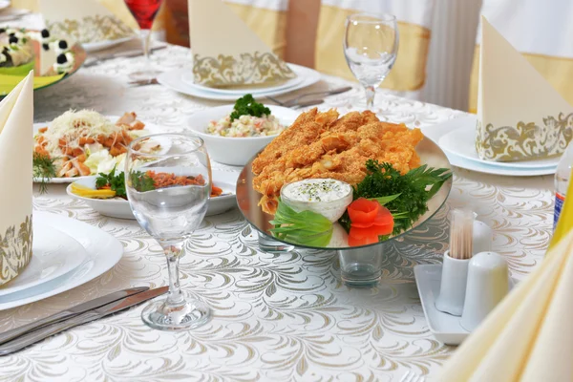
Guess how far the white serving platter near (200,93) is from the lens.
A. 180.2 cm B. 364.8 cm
A. 180.2 cm
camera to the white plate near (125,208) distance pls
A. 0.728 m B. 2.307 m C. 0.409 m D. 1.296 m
D. 1.296 m
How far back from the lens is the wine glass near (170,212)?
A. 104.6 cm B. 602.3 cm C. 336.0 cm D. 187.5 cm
A. 104.6 cm
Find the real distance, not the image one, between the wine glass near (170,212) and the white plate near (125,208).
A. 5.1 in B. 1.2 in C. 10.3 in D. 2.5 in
C. 10.3 in
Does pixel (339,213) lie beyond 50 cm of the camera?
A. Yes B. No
A. Yes
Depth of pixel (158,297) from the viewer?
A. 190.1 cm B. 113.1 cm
B. 113.1 cm
